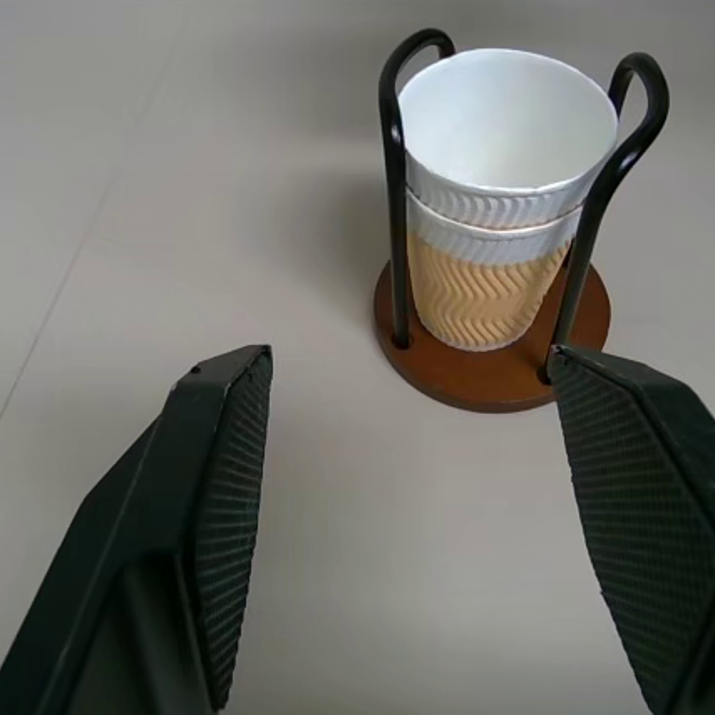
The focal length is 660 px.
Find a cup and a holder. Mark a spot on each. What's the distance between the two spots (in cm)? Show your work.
Cup: at (481, 280), depth: about 25.0 cm
Holder: at (499, 380), depth: about 28.8 cm
Offset in the image plane: about 4.5 cm
Depth offset = 28.8 - 25.0 = 3.8 cm
Distance = sqrt(offset in the image plane^2 + depth offset^2) = sqrt(4.5^2 + 3.8^2) = 5.9 cm
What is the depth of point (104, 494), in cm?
6.7
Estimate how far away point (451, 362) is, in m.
0.297
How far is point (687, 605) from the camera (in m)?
0.065
